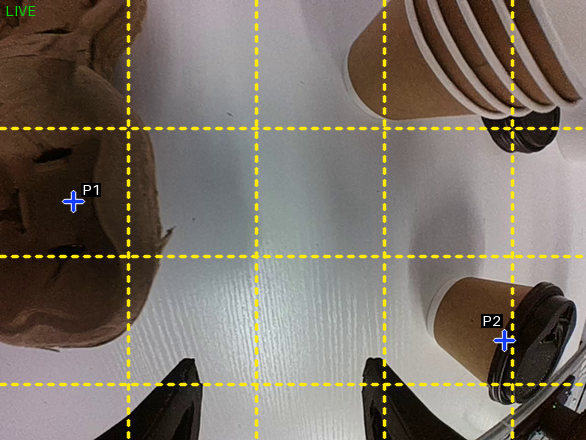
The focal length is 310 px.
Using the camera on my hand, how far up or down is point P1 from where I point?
0.041 m up
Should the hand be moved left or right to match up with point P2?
Right
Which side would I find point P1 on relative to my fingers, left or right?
Left
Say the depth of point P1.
0.123 m
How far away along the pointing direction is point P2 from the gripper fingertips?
0.038 m
